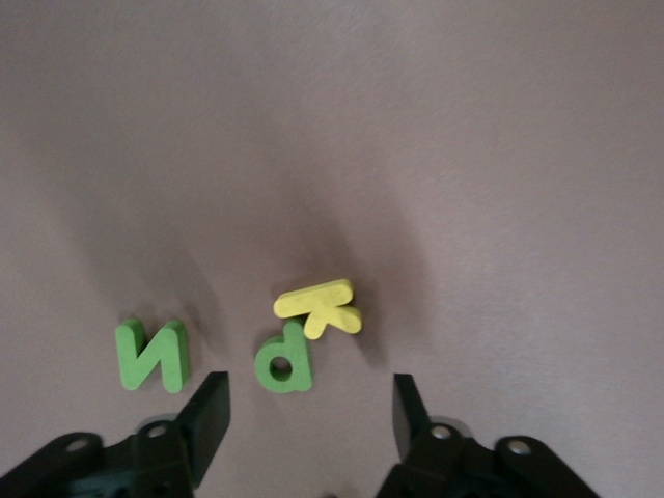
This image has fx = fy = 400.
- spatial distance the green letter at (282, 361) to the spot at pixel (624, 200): 15.3 centimetres
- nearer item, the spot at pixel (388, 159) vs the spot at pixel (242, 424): the spot at pixel (388, 159)
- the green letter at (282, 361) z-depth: 17.9 centimetres
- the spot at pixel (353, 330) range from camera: 16.5 centimetres
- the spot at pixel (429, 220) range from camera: 16.0 centimetres
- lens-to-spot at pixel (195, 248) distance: 17.2 centimetres
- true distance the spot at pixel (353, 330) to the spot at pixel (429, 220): 5.4 centimetres
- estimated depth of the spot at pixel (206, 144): 16.2 centimetres
